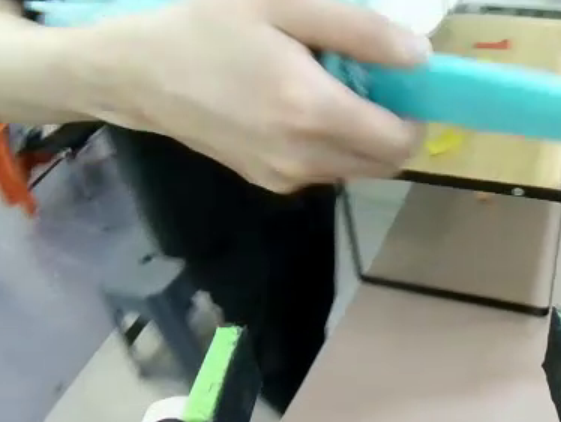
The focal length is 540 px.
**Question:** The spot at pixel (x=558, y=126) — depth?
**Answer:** 191 millimeters.

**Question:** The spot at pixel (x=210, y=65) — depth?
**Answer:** 216 millimeters.

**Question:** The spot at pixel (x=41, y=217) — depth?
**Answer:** 2396 millimeters.

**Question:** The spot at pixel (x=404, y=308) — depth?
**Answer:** 544 millimeters.

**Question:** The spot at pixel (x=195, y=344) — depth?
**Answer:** 1432 millimeters.

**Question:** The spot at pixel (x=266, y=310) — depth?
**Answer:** 879 millimeters.

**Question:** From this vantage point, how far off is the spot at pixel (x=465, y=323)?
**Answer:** 509 millimeters.

